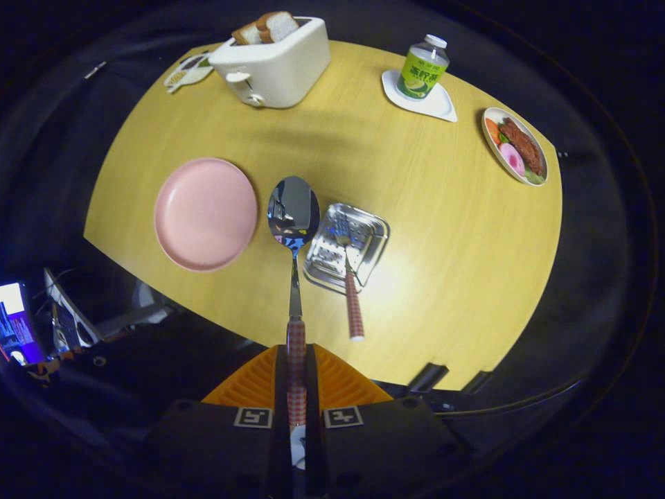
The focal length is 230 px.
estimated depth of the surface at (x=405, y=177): 13.1 inches
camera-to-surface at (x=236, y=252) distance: 13.2 inches
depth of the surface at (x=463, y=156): 12.8 inches
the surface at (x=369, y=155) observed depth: 13.1 inches
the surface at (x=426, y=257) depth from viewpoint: 13.3 inches
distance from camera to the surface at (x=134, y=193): 13.6 inches
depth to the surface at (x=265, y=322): 13.8 inches
